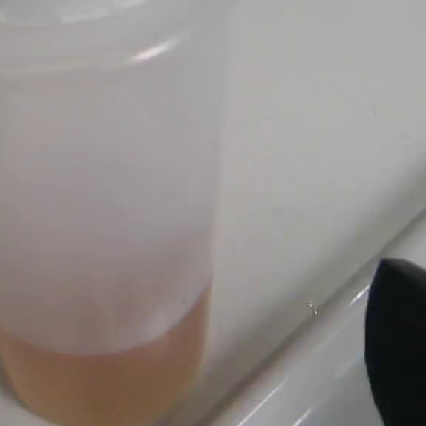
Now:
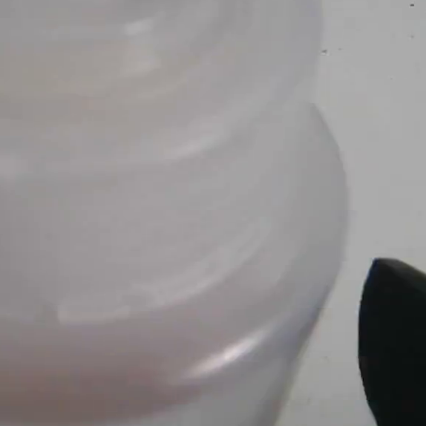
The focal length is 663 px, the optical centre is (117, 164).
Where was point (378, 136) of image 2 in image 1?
[357, 21]
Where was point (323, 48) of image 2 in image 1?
out of view
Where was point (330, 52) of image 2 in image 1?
out of view
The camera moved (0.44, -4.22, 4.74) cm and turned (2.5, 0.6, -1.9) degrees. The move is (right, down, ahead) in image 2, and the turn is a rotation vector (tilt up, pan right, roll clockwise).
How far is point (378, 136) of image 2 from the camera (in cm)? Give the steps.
In image 1: (357, 21)
Lens distortion: small
Corrected for the turn = (357, 21) rotated by (-2.5, -0.6, 1.9) degrees = (351, 59)
Parallax in y = 59 - 136 = -77 px
Pixels from centre = 59 - 164 = -105 px
Depth = (focal length × move down - pixels from centre × move ahead) / parallax = (663 × (-4.22) - (-105) × 4.74) / (-77) = (-2797.86 - (-497.7)) / (-77) = -2300.16 / (-77) = 29.9 cm
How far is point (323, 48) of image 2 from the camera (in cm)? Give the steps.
In image 1: out of view, so can't triangulate
Estimated depth ≈ 34.4 cm
